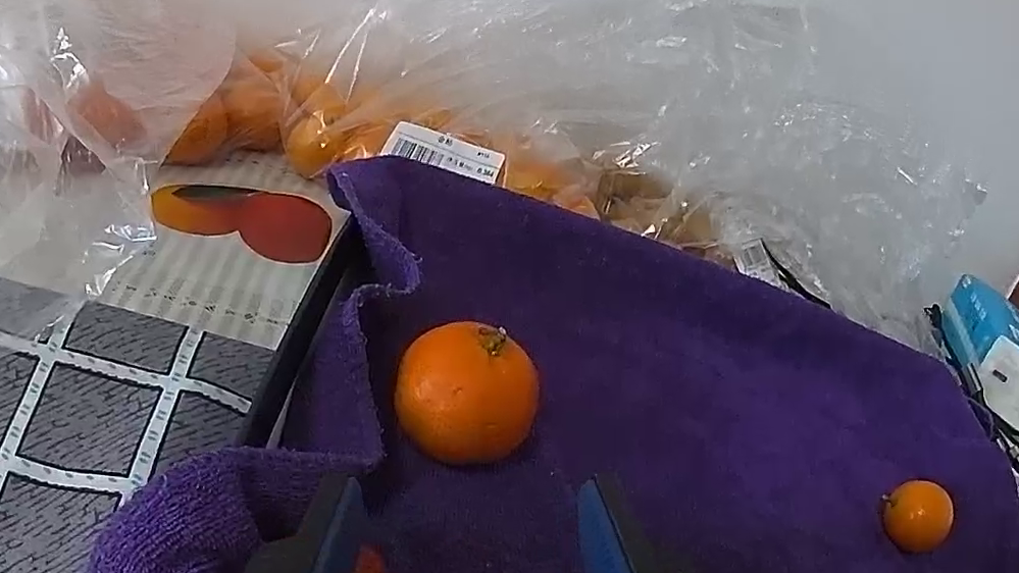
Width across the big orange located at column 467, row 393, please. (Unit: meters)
0.041
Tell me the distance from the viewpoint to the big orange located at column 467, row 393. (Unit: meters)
0.168
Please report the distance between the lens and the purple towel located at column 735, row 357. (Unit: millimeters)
278
